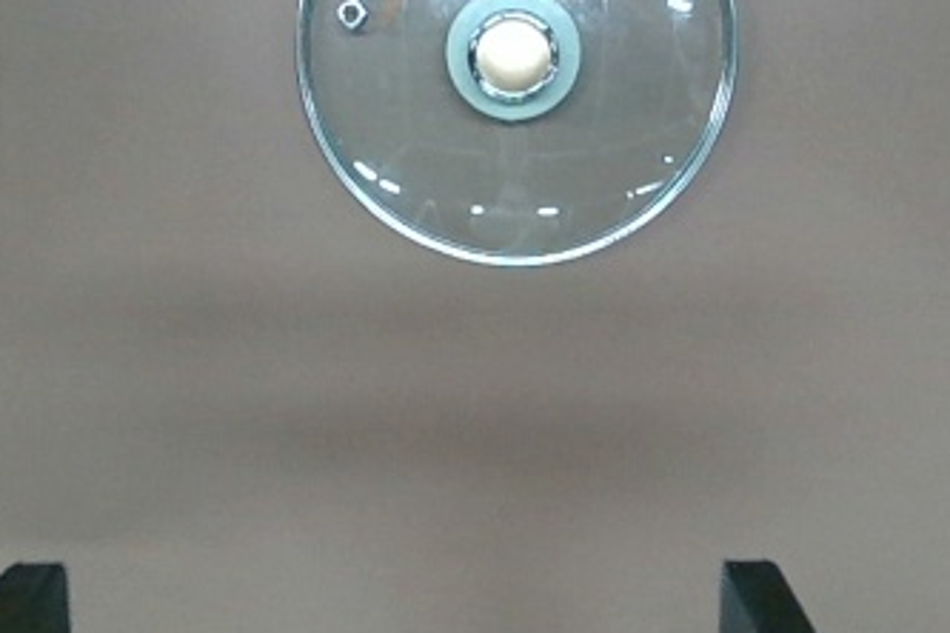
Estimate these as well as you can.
Relative to the gripper, the lid at [520, 55] is on the right.
For pointing at the lid at [520, 55], the required shift in the wrist image is up.
The fingertips would draw level with the lid at [520, 55] after a forward move of 0.423 meters.
